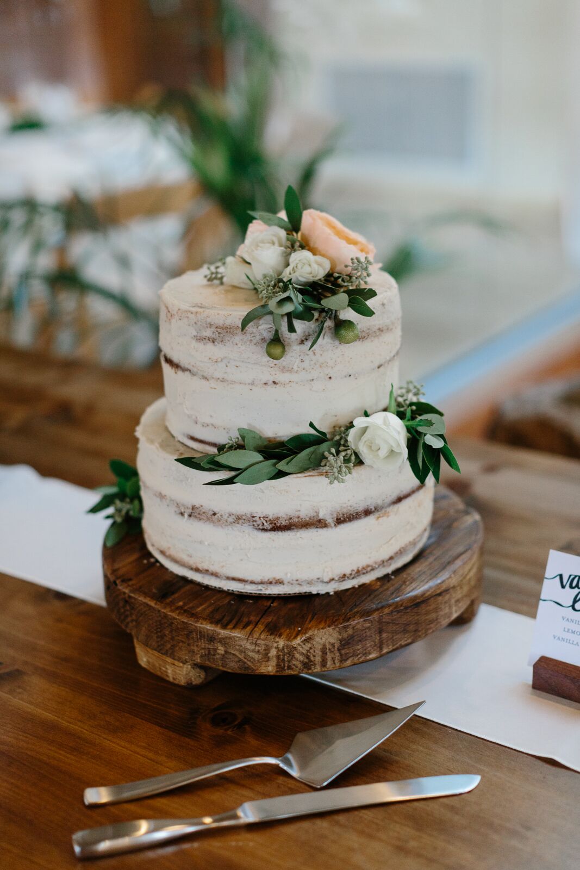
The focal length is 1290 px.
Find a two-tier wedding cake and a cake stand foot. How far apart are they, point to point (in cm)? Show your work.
Two-tier wedding cake: pixel (287, 417), depth ≈ 100.0 cm
Cake stand foot: pixel (173, 667), depth ≈ 103.2 cm
Difference in the image plane ≈ 22.0 cm
Depth difference = 103.2 - 100.0 = 3.2 cm
Distance = sqrt(difference in the image plane^2 + depth difference^2) = sqrt(22.0^2 + 3.2^2) = 22.2 cm
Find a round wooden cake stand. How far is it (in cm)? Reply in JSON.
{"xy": [293, 622], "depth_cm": 99.8}
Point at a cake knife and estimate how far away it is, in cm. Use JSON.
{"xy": [260, 812], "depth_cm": 90.5}
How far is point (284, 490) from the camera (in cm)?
99.2
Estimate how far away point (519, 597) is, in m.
1.168
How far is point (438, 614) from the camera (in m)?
1.042
